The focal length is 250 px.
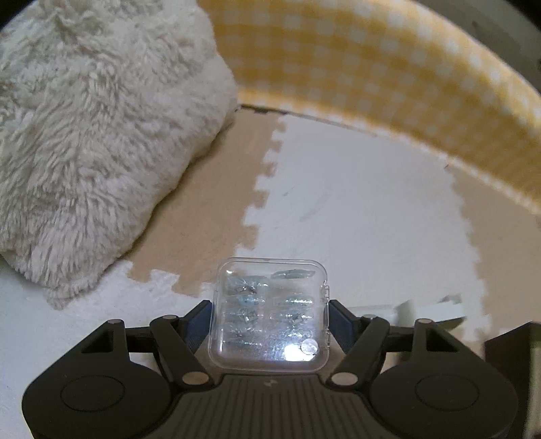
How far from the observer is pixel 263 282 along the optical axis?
0.147 m

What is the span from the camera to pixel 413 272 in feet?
0.731

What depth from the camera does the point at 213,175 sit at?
266 millimetres

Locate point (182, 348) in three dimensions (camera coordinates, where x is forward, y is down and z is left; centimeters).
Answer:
(7.6, 3.5, 2.9)

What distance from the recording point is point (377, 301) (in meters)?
0.205

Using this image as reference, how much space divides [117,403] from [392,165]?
1.208 ft

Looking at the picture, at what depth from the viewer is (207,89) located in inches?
8.22

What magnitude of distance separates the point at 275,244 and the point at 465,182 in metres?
0.355

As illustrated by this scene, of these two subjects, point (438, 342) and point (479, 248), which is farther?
point (479, 248)

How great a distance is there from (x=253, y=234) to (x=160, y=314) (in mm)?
109

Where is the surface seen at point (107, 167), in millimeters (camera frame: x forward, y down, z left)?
(148, -57, 117)

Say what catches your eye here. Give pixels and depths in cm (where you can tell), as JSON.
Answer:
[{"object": "clear plastic case", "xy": [270, 304]}, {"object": "fluffy white cushion", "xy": [94, 135], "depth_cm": 13.1}]

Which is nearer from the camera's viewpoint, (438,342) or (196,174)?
(438,342)

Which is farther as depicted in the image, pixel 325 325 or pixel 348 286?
pixel 348 286

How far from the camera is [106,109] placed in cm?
13.0

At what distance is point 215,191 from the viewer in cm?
25.4

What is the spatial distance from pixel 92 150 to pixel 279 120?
27.2cm

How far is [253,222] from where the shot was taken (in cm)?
23.7
